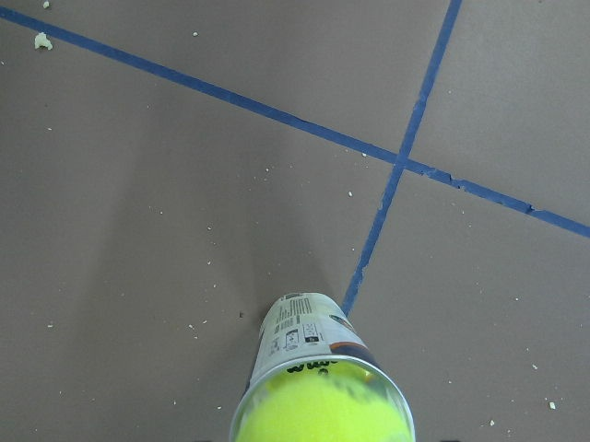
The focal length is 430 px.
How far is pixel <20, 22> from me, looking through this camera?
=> 38.6 centimetres or so.
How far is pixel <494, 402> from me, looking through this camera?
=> 38.8 centimetres or so.
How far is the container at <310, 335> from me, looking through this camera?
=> 23.4 centimetres or so.
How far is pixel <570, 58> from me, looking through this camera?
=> 39.1 centimetres or so.
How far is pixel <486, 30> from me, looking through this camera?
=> 39.0 centimetres or so.
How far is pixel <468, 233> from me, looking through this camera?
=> 38.9 centimetres or so.
